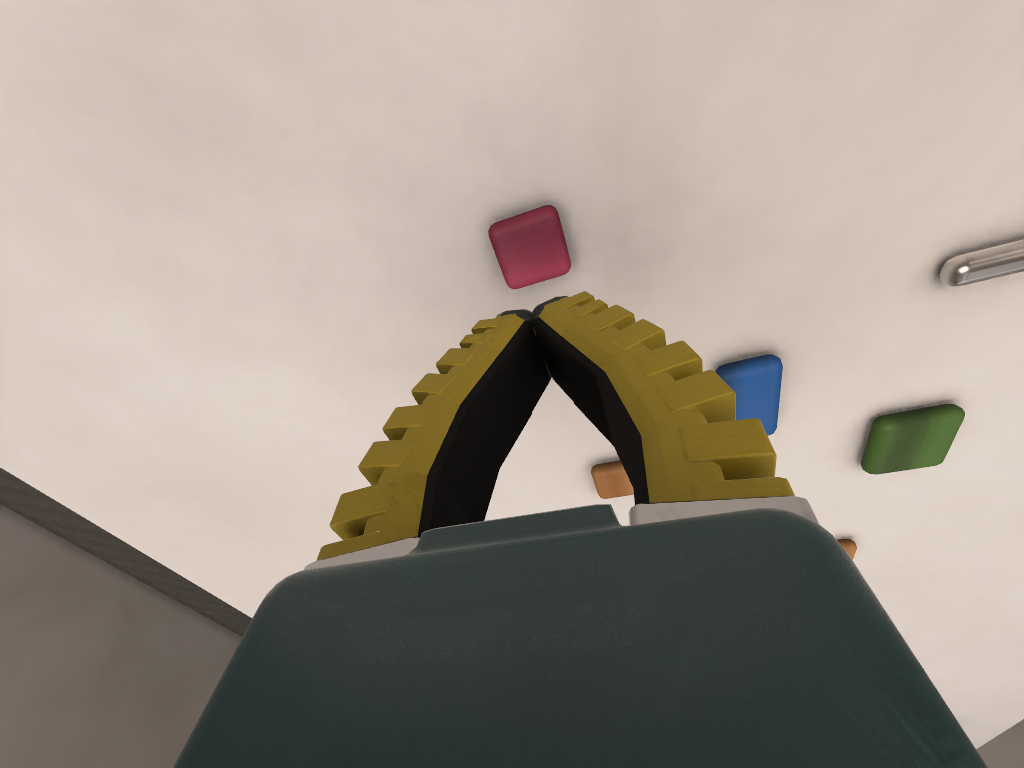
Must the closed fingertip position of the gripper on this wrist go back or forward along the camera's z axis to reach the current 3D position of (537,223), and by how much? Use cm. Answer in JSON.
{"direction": "forward", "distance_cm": 3.9}

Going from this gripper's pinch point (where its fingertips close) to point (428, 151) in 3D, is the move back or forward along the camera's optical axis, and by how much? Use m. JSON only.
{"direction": "forward", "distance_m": 0.032}

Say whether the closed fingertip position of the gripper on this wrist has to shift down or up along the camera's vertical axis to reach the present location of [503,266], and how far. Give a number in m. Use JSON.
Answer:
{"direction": "up", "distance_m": 0.043}

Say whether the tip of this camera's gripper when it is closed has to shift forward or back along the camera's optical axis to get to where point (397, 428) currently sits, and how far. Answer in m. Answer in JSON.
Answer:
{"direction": "back", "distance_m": 0.039}

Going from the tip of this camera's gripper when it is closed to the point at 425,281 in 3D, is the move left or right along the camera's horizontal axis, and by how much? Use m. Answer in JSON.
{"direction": "left", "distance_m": 0.056}

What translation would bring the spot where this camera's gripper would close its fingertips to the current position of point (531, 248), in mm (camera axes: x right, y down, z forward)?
(-2, -49, 46)

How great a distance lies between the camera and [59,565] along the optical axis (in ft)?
5.91

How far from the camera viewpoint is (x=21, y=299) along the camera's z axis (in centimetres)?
22.6

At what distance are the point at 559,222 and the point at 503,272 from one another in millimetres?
35

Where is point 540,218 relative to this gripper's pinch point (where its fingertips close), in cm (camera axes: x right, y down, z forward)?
(0.2, -6.0, 3.8)

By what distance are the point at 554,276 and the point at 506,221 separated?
0.114 feet

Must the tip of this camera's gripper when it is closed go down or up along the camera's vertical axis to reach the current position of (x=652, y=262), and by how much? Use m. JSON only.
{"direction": "up", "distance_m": 0.046}

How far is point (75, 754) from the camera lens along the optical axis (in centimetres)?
171.8

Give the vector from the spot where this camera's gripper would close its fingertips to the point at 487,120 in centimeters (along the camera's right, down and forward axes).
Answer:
(-2.1, -9.5, 2.5)

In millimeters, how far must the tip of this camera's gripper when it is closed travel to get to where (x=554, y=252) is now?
68

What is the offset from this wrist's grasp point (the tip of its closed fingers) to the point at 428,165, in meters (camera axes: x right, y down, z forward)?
(-0.048, -0.082, 0.036)

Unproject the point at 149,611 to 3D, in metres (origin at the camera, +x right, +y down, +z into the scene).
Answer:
(-1.905, 1.195, 2.081)

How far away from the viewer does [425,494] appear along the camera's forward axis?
82 mm

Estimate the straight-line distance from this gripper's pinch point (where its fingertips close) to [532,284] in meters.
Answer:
0.07

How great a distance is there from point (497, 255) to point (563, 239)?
32 mm
